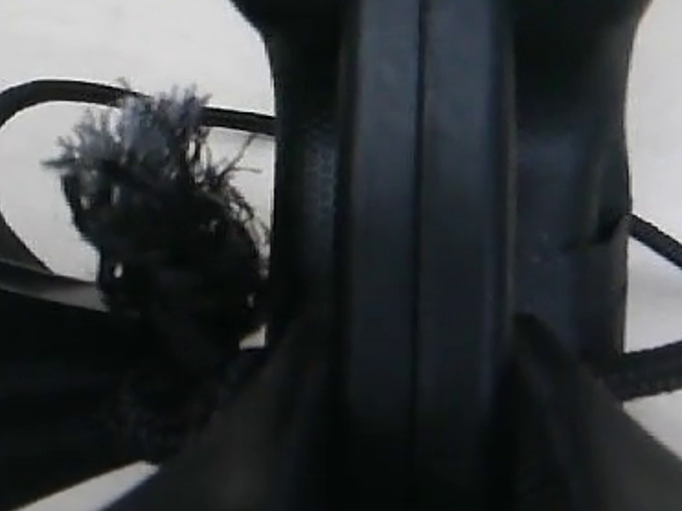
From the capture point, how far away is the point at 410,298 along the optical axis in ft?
0.338

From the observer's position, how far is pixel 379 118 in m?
0.103

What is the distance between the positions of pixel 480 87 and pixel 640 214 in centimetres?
21.7

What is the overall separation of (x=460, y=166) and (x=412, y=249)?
1.1 centimetres

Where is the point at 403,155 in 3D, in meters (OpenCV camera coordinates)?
(0.007, -0.011, 0.103)

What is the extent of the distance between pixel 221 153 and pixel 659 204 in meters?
0.158

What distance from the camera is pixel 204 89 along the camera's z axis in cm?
34.1

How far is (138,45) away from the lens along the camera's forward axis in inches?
13.75

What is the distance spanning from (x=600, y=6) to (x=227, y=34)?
250 millimetres

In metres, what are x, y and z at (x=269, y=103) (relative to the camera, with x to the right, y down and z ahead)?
(-0.027, -0.056, 0.335)

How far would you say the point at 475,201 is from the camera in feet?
0.334

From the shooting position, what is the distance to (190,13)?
344 mm

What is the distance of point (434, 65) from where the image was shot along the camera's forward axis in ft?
0.335

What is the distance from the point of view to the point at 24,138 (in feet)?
1.182

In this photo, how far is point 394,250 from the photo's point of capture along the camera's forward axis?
0.103 m

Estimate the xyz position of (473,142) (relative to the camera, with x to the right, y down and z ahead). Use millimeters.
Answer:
(15, -13, 102)
